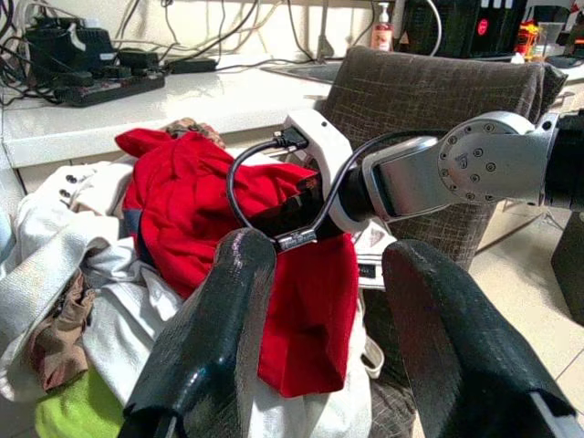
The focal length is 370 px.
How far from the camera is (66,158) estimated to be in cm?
49.4

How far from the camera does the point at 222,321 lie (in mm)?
63

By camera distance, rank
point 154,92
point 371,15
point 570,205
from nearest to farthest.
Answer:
point 570,205, point 154,92, point 371,15

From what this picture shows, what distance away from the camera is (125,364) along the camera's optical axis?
0.831 feet

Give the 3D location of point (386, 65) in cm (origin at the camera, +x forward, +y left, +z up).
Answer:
(59.0, -14.9, 25.9)

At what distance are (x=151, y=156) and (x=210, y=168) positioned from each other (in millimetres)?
59

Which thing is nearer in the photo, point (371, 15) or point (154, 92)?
point (154, 92)

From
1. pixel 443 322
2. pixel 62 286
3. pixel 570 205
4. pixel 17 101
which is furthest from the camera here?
pixel 17 101

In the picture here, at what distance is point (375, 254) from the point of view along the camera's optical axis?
38.7cm

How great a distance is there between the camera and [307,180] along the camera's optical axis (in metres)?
0.311

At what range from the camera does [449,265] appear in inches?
3.15

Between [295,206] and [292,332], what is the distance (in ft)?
0.329

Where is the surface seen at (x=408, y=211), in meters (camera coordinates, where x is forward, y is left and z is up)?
(0.270, -0.084, 0.010)

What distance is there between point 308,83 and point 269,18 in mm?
391

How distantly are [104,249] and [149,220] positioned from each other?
1.65 inches

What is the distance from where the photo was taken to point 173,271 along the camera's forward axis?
0.910 feet

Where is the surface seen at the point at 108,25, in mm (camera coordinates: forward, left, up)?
(871, 445, 482)

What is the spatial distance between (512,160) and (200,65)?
0.942 metres

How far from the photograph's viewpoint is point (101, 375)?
252 mm

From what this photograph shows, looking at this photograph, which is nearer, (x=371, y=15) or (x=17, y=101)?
(x=17, y=101)

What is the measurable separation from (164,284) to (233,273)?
0.736ft

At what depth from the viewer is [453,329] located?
0.209 feet
